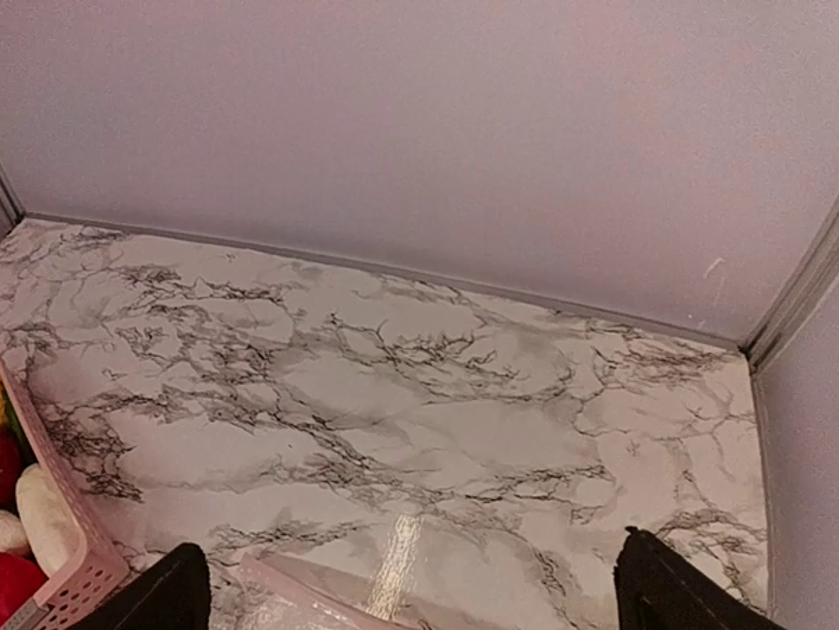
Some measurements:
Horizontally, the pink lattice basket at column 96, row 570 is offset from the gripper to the left.
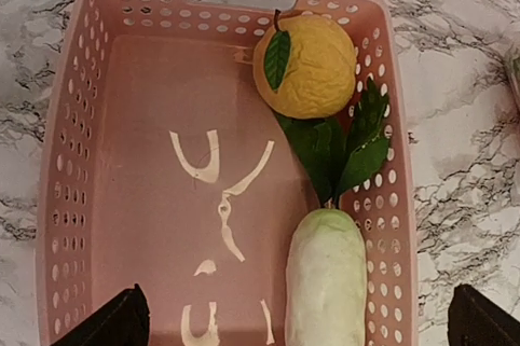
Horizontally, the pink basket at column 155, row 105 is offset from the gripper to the left.
